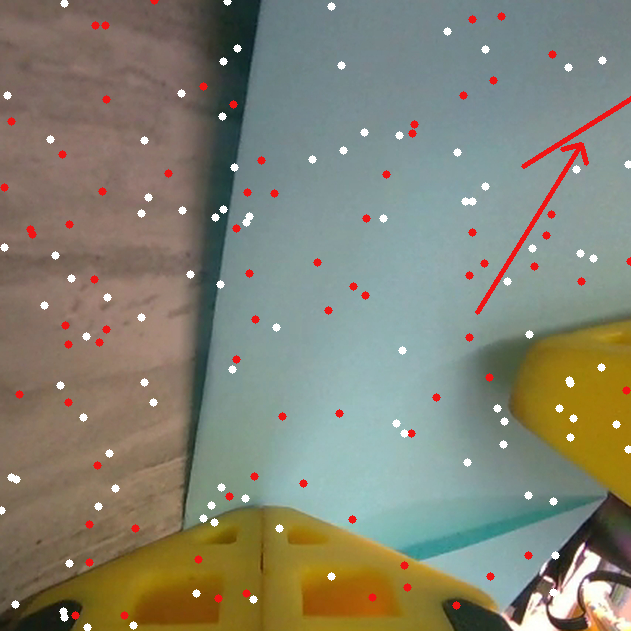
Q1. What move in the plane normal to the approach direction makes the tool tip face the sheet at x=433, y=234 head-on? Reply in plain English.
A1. To center the sheet at x=433, y=234 on the tool axis, the gripper moves 27 mm to the right and 46 mm up.

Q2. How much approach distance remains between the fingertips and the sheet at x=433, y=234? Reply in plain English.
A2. Along the tool axis, the sheet at x=433, y=234 sits beyond the tool tip by 18 mm.

